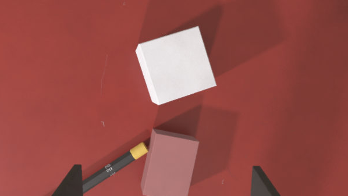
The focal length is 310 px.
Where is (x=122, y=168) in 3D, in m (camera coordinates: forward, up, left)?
(0.267, -0.062, 0.046)

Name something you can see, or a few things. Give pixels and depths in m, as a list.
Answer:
- pencil [114, 167]: 0.263 m
- cube [175, 66]: 0.230 m
- block [169, 165]: 0.253 m

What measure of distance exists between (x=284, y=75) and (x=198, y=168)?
0.401 ft

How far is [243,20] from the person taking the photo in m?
0.29

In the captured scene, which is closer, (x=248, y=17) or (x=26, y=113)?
(x=26, y=113)

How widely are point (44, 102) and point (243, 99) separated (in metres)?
0.18

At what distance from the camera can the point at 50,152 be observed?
0.26m

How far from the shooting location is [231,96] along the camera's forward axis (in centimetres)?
28.8

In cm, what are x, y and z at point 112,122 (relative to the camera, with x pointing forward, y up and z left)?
(27.0, -2.1, 5.4)

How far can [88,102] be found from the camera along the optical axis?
0.27 m

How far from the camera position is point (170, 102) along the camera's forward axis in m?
0.28

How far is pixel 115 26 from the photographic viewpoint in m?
0.27

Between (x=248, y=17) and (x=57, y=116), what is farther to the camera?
(x=248, y=17)

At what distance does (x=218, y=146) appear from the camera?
28.8cm

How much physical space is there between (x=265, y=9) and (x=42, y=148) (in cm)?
23.8

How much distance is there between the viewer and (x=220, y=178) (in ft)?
0.95

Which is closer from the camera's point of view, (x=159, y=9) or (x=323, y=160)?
(x=159, y=9)

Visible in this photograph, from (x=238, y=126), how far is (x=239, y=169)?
41 millimetres
